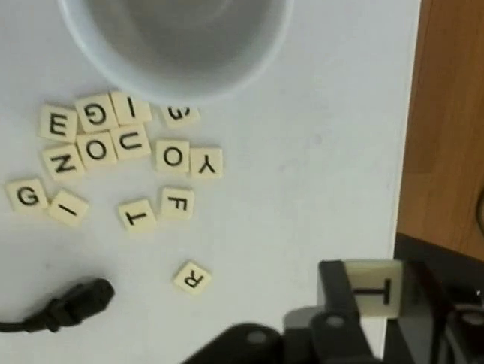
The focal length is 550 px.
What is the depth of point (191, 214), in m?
0.337
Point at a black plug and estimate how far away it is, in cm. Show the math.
Location: (82, 303)
Opposite edges: (27, 331), (112, 285)
Apparent size = √((112 - 27)² + (331 - 285)²) = 97 px
Physical size ≈ 5.9 cm
Distance = focal length · physical size / apparent size = 550 · 5.9 / 97 = 33.5 cm
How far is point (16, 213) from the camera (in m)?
0.323
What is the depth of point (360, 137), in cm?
32.6
